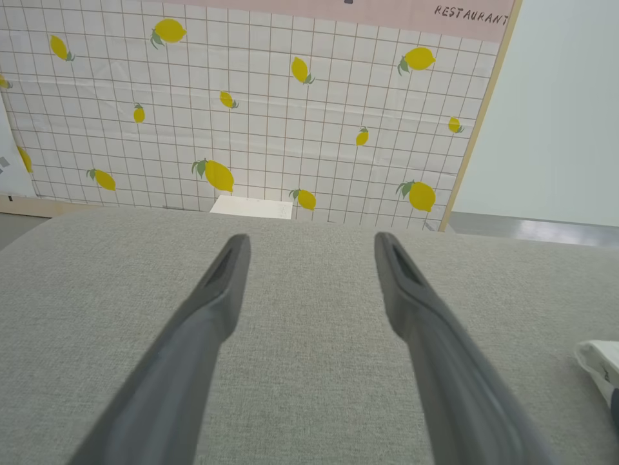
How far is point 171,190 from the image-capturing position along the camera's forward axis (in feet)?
2.88

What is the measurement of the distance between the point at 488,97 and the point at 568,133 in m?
0.41

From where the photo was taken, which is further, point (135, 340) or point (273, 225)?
point (273, 225)

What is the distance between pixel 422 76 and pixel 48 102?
91.8cm

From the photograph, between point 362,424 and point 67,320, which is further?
point 67,320

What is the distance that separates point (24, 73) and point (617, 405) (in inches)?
45.12

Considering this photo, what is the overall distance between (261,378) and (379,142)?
0.70 metres

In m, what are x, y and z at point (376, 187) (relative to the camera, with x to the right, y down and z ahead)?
(0.180, -0.123, 0.869)

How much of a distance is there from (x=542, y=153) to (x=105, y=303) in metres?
1.19

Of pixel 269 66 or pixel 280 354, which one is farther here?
pixel 269 66

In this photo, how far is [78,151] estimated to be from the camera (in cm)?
81.9

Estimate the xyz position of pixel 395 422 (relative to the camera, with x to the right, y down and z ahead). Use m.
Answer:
(0.053, 0.117, 0.200)

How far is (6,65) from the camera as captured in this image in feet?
2.29

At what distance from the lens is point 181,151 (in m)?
0.82

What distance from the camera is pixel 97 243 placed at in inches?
12.99

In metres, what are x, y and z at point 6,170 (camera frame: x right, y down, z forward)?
(-0.862, -0.176, 0.839)

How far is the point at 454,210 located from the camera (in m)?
1.08

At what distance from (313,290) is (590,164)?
1.16m

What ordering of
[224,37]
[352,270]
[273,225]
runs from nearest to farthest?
[352,270], [273,225], [224,37]

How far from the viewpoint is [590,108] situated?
2.984ft

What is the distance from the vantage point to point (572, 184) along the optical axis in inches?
40.73

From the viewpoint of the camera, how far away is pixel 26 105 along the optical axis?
75.0 cm

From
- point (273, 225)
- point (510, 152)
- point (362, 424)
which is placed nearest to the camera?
point (362, 424)
